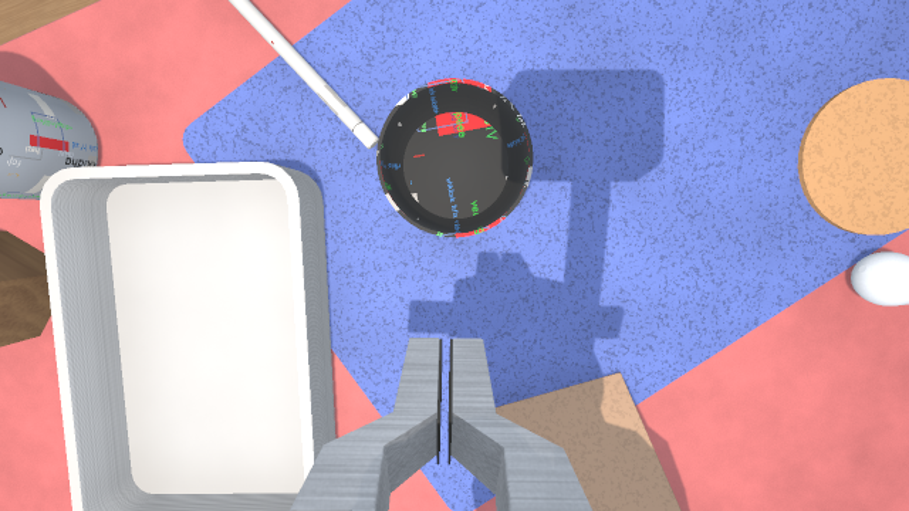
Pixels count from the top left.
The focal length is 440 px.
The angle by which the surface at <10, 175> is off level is 90°.
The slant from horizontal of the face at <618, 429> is 37°.
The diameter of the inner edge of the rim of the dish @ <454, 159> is 3.2 in.
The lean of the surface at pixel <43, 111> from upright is 1°.
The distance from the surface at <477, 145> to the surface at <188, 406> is 10.1 in.
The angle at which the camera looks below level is 85°.
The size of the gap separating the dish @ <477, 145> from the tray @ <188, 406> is 1.8 in.
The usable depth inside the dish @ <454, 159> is 1.3 in.
